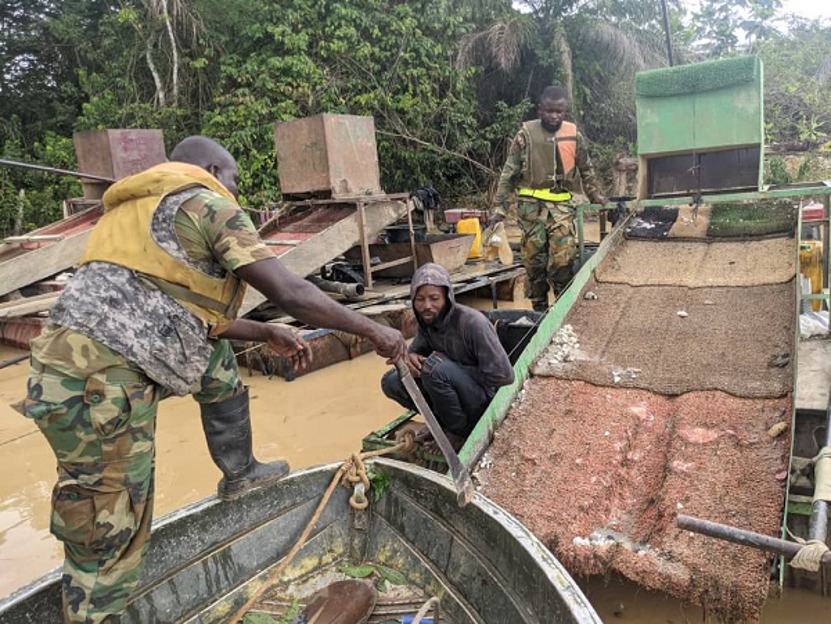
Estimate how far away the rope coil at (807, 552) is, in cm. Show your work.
Edges: (796, 542), (830, 549)
True span ≈ 8.8 cm
Span in the image = √((830 − 796)² + (549 − 542)²) = 35 px
Focal length ≈ 630 px
Depth = focal length × true span / span in the image = 630 × 8.8 / 35 = 158.4 cm
